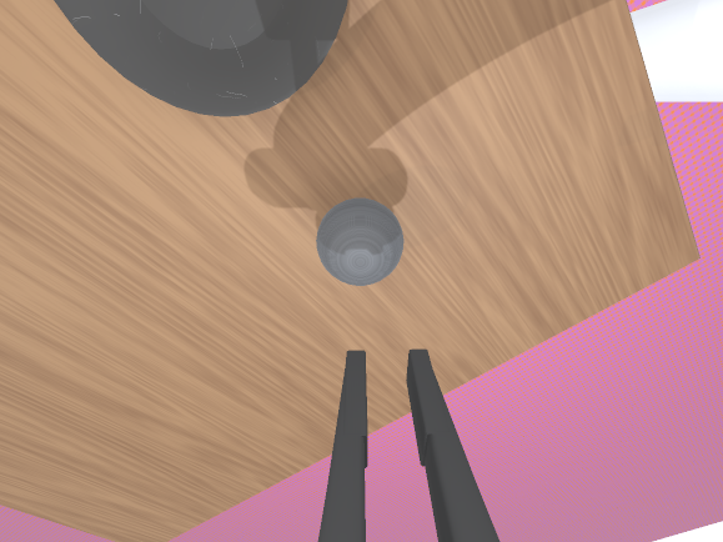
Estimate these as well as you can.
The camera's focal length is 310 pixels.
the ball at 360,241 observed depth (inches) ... 8
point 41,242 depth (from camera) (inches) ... 11
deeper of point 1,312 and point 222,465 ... point 222,465
